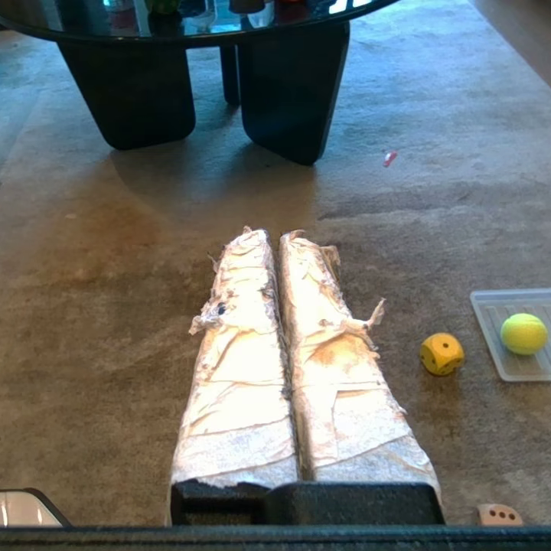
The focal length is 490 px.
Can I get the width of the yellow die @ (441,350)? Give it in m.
0.066m.

